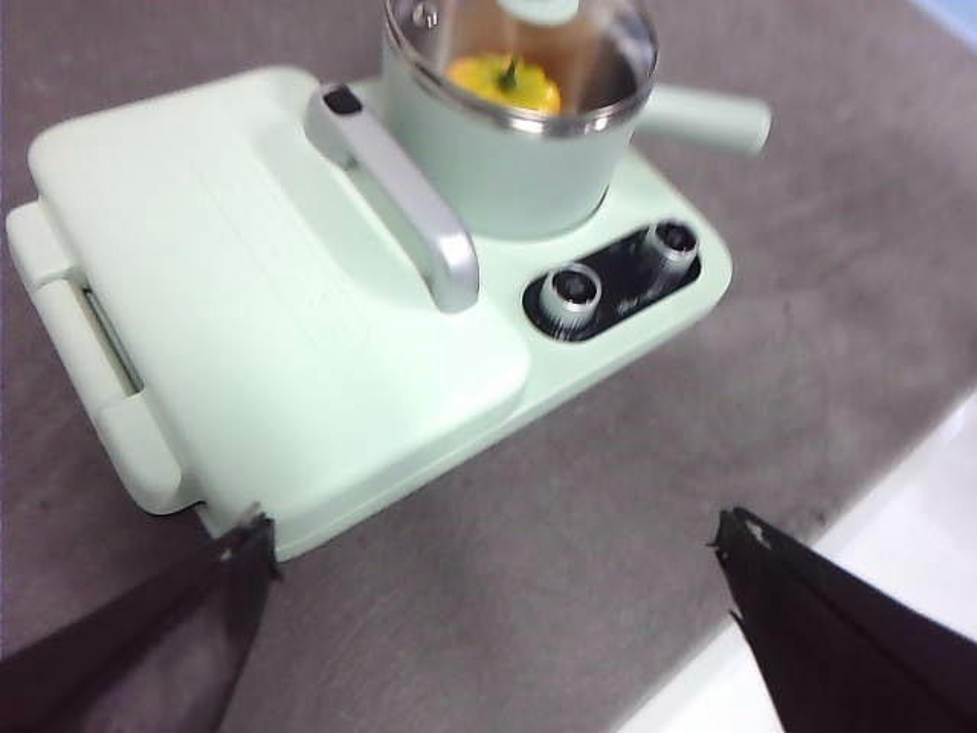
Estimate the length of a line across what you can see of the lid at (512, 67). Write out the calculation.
Real size: about 13.3 cm
Opposite edges: (409, 67), (654, 67)
Size in the image = 654 - 409 = 245 px
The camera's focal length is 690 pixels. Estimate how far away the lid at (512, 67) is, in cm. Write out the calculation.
Distance from the camera = focal length * real size / size in the image = 690 * 13.3 / 245 = 37.5 cm
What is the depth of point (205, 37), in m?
0.546
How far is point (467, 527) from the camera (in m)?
0.383
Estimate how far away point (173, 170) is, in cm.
36.0
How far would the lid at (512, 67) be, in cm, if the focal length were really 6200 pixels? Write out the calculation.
Distance from the camera = focal length * real size / size in the image = 6200 * 13.3 / 245 = 336.6 cm
